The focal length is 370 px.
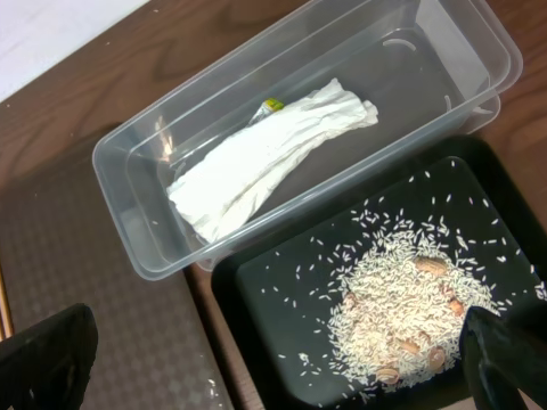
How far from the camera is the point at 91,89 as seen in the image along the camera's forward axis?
44.7 centimetres

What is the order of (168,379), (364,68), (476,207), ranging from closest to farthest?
(476,207)
(364,68)
(168,379)

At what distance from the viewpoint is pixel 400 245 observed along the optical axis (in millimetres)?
341

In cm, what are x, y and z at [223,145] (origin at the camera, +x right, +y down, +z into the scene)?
(-4.6, -5.6, 34.3)

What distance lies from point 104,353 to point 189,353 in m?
0.105

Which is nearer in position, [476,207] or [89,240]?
[476,207]

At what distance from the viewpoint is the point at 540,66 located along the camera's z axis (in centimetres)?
32.7

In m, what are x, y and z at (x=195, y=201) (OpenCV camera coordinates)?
(-0.074, -0.004, 0.352)

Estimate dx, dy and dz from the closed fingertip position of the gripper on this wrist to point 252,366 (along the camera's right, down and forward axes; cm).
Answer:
(-1.9, 11.5, 24.8)

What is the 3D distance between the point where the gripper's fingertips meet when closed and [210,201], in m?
0.266

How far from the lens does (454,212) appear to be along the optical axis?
332 millimetres

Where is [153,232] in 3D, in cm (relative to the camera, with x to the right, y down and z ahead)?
(-10.6, 2.5, 32.6)

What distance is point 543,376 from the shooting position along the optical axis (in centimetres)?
6.8

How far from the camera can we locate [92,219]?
1.409 ft

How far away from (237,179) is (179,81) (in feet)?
0.506

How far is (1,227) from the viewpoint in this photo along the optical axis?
0.463 meters

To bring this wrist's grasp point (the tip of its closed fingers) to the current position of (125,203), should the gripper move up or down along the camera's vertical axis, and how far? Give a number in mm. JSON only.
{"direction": "up", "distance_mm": 36}

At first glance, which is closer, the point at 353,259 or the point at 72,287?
the point at 353,259

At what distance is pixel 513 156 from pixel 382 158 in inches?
5.85

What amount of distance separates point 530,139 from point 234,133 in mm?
265

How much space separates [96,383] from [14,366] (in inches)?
16.03

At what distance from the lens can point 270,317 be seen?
36.7cm

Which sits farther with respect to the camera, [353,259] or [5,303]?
[5,303]

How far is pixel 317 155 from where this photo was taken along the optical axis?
36.0cm

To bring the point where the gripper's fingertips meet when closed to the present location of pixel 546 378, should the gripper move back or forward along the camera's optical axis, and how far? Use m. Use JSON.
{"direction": "back", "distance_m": 0.028}

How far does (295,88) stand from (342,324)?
0.763 ft

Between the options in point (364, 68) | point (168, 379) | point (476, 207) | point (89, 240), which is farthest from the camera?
point (89, 240)
